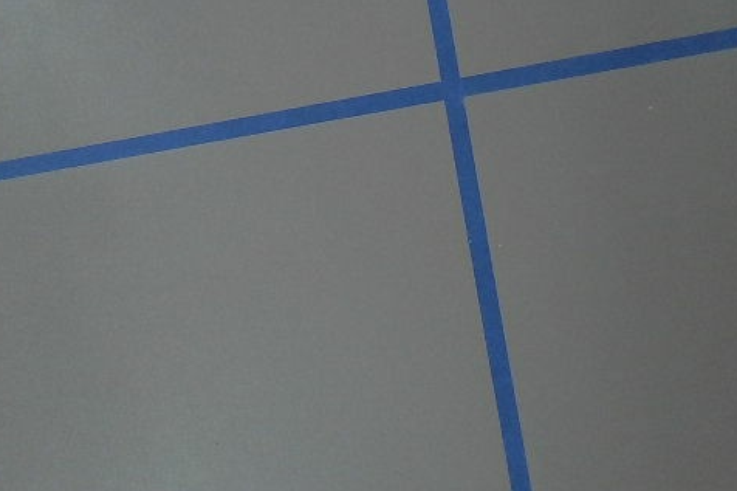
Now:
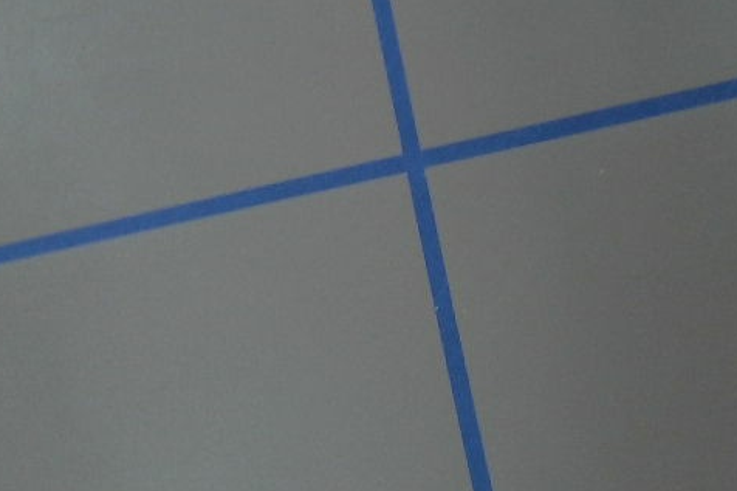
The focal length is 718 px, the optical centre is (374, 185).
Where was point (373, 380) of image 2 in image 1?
[402, 313]
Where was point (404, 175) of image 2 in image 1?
[442, 103]
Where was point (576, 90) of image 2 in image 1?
[625, 19]
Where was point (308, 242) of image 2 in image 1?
[339, 170]
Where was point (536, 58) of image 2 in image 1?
out of view
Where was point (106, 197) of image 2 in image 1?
[128, 117]
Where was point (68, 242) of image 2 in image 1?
[88, 162]
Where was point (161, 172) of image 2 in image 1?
[187, 93]
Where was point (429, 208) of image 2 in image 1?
[466, 138]
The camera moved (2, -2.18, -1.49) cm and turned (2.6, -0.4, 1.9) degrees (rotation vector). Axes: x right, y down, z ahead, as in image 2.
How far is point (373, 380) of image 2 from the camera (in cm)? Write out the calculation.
Match in image 1: (402, 313)
Lens distortion: small
With the camera's turn undone = (402, 313) rotated by (-2.6, 0.4, -1.9) degrees = (412, 346)
Disparity in x = 412 - 373 = 39 px
Pixels from centre = 412 - 374 = 38 px
Depth = (focal length · move right - pixels from centre · move ahead) / disparity = (718 · 2 - 38 · (-1.49)) / 39 = (1436 - (-56.62)) / 39 = 1492.62 / 39 = 38.3 cm
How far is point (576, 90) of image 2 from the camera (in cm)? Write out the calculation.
Match in image 1: (625, 19)
Lens distortion: small
With the camera's turn undone = (625, 19) rotated by (-2.6, 0.4, -1.9) degrees = (623, 44)
Disparity in x = 623 - 576 = 47 px
Pixels from centre = 623 - 374 = 249 px
Depth = (focal length · move right - pixels from centre · move ahead) / disparity = (718 · 2 - 249 · (-1.49)) / 47 = (1436 - (-371.01)) / 47 = 1807.01 / 47 = 38.4 cm
